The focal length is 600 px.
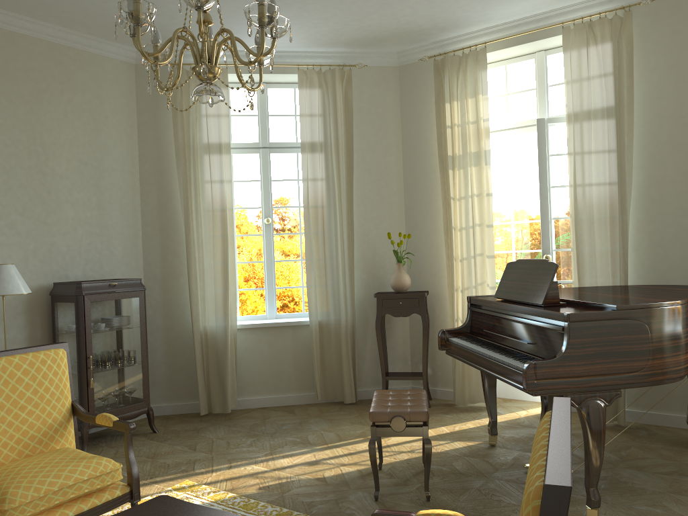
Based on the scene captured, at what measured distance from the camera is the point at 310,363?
6157 mm

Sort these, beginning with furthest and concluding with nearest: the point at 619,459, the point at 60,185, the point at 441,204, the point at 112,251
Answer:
the point at 441,204 > the point at 112,251 > the point at 60,185 > the point at 619,459

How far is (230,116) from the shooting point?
6345 mm

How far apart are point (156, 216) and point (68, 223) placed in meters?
0.87

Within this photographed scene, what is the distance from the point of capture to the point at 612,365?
10.5 ft

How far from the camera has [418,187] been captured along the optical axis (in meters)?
6.21

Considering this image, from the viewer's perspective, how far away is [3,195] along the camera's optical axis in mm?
4859

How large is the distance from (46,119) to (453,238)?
3.84 metres

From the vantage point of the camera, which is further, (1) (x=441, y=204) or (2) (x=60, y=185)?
(1) (x=441, y=204)

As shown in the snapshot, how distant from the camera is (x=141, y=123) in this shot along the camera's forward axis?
5.91m

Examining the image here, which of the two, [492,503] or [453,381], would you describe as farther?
[453,381]

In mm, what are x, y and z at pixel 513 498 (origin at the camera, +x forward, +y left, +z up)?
(3600, -1025, -1455)

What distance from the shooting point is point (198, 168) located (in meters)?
5.86

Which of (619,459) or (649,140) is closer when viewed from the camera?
(619,459)

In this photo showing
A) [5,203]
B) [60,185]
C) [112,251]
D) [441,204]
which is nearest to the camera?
[5,203]

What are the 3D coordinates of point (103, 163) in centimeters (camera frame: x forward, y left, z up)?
(559, 226, 89)

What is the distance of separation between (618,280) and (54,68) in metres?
5.18

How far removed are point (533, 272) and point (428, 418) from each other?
45.5 inches

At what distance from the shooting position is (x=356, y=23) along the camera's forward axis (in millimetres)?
5387

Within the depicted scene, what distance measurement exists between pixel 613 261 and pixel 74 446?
4.22 metres

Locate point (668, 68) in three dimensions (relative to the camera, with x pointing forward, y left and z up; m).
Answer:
(4.83, -2.63, 1.54)

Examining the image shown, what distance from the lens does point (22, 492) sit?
257cm

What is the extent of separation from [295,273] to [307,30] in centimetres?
247
